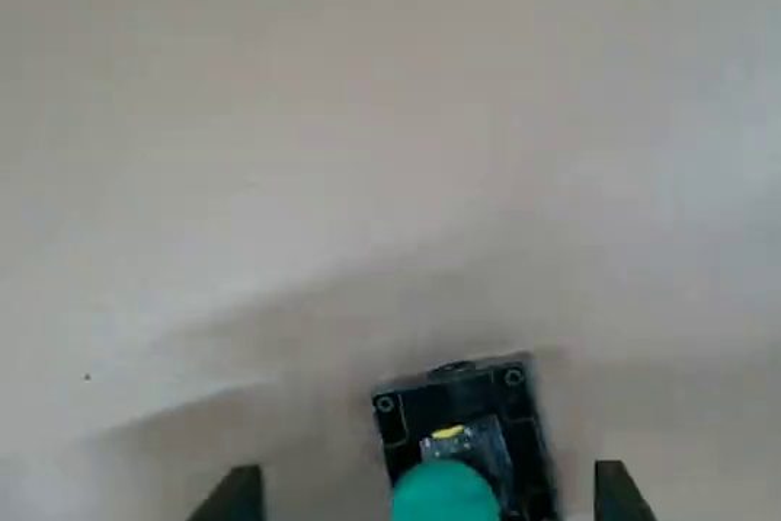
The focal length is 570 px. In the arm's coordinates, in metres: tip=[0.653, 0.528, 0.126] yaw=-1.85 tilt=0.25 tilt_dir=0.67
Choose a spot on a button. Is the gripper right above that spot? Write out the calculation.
Button: pixel (460, 478)
Going straight down, the gripper lands at: (486, 403)
Error right in the image ≈ -0.004 m
Error up in the image ≈ -0.020 m
Image right, in the arm's axes = (cos(yaw), sin(yaw)) = (cos(-1.85), sin(-1.85)) = (-0.276, -0.961)
Image up, in the arm's axes = (-sin(yaw), cos(yaw)) = (0.961, -0.276)
Move = error right × image right + error up × image up = -0.004 × (-0.276, -0.961) + (-0.020) × (0.961, -0.276) = (-0.018, 0.009) m
Goal = tip + move = (0.653, 0.528) + (-0.018, 0.009) = (0.635, 0.537) m
Distance to move = √((-0.018)² + 0.009²) = 0.02012 m
Lined up (within 0.02 m)? 0.02012 ≥ 0.02, so no
